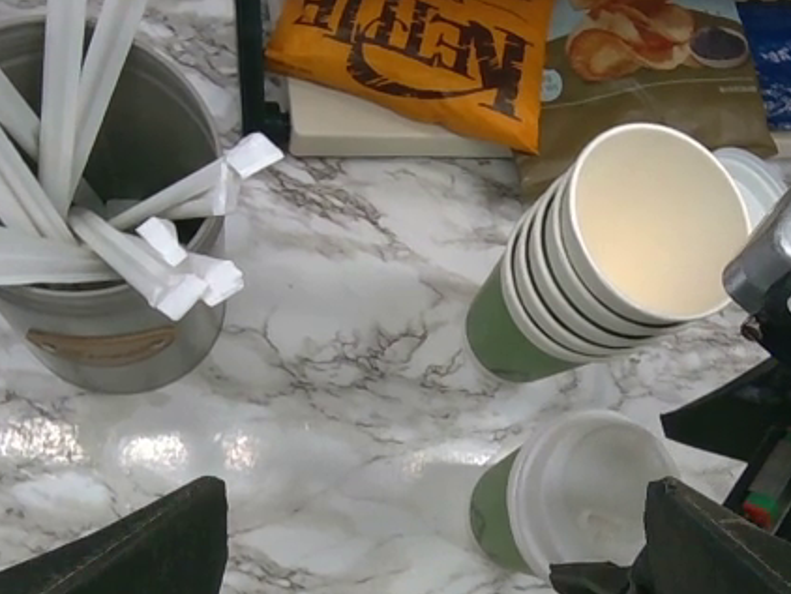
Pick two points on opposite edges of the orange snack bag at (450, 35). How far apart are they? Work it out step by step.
Real size ≈ 15.5 cm
Edges: (281, 14), (543, 48)
Size in the image = sqrt((543 - 281)^2 + (48 - 14)^2) = 264 px
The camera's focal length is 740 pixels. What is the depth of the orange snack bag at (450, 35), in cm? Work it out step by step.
Distance = focal length * real size / size in the image = 740 * 15.5 / 264 = 43.4 cm
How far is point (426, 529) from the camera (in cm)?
42.6
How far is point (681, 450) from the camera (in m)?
0.491
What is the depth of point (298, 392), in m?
0.419
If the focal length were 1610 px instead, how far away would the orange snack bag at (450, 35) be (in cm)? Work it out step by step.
Distance = focal length * real size / size in the image = 1610 * 15.5 / 264 = 94.5 cm
